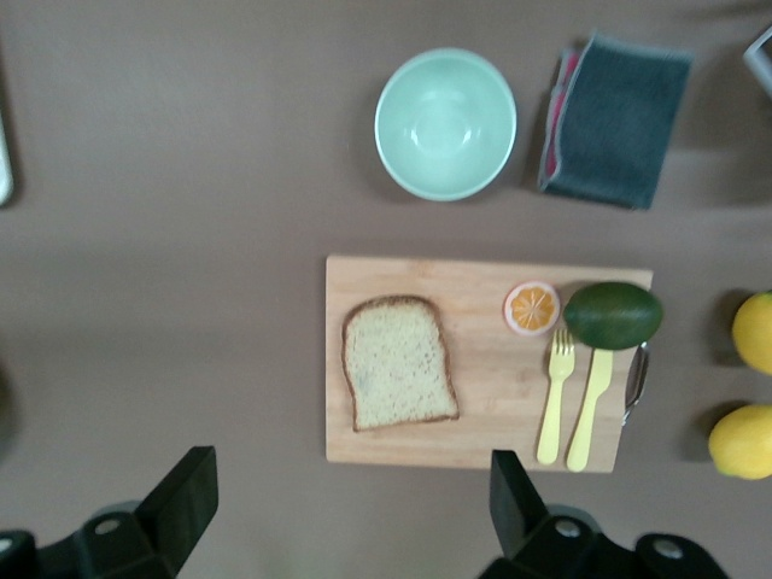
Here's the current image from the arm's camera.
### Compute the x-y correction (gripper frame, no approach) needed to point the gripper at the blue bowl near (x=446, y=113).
You'd move 67 millimetres right and 192 millimetres up.

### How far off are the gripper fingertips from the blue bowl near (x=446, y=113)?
Estimated at 355 millimetres.

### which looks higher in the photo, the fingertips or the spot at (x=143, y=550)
The fingertips are higher in the photo.

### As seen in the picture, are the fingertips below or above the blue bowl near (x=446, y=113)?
The fingertips appear below the blue bowl near (x=446, y=113) in the picture.

